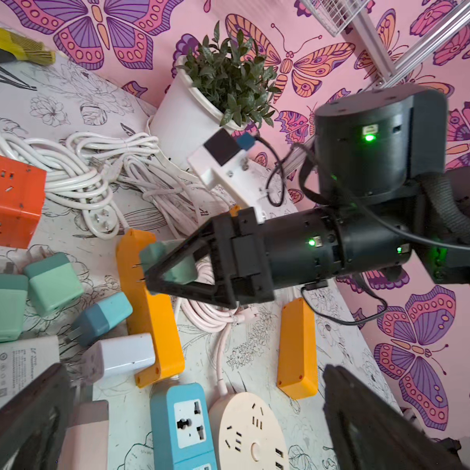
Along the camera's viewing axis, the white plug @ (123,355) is 23.1 centimetres out.
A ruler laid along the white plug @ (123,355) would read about 6.6 centimetres.
